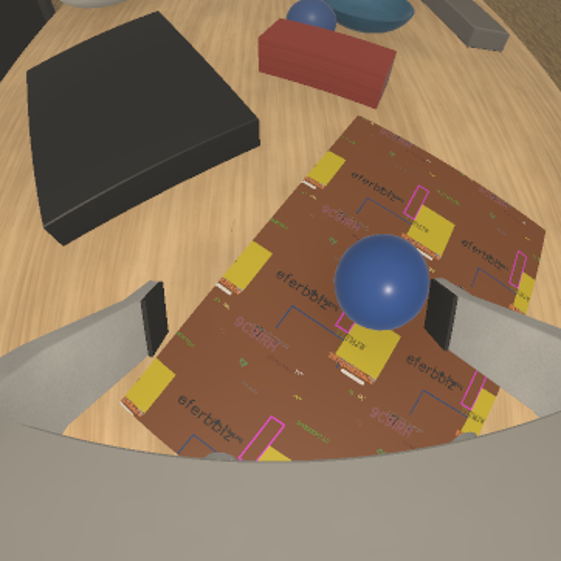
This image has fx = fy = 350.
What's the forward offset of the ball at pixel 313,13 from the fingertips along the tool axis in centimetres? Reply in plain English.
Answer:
15.0 cm along the approach axis.
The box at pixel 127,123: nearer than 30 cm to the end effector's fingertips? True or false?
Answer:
true
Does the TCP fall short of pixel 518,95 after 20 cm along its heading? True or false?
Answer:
false
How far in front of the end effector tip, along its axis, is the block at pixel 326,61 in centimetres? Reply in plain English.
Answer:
Around 12.2 cm to go.
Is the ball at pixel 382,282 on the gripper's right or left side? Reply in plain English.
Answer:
My answer: right.
